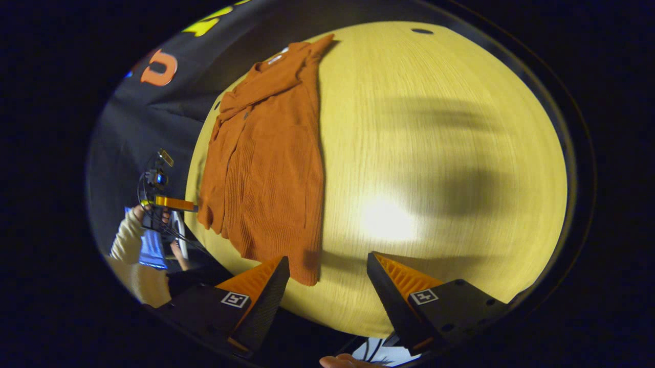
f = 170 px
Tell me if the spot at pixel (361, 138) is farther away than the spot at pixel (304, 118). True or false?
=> False.
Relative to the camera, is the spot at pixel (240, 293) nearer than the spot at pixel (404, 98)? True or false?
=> True.
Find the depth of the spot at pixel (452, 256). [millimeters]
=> Roughly 112 millimeters.
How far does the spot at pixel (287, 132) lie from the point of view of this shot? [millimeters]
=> Roughly 227 millimeters.
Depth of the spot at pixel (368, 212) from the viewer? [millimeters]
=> Roughly 164 millimeters.
